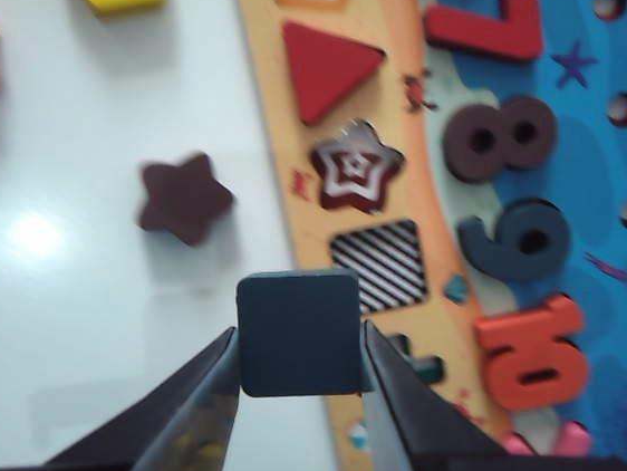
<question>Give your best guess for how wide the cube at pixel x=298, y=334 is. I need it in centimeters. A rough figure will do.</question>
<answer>3 cm</answer>
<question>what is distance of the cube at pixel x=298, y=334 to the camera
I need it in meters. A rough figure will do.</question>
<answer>0.13 m</answer>
